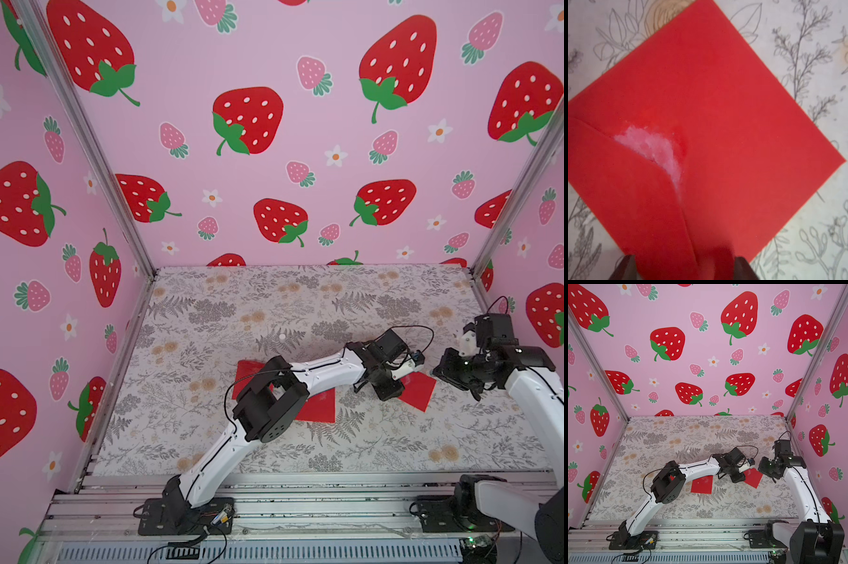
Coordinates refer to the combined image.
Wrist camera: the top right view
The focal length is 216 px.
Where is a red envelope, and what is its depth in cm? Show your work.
Location: (722, 100)
Edge pixels: (618, 63), (764, 247)
Size in the image = sqrt((764 - 618)**2 + (247 - 63)**2) = 235 px
Real size ~ 10.2 cm
Depth = focal length * real size / size in the image = 216 * 10.2 / 235 = 9.4 cm
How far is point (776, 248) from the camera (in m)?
0.097
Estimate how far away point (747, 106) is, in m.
0.102
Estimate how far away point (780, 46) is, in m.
0.106
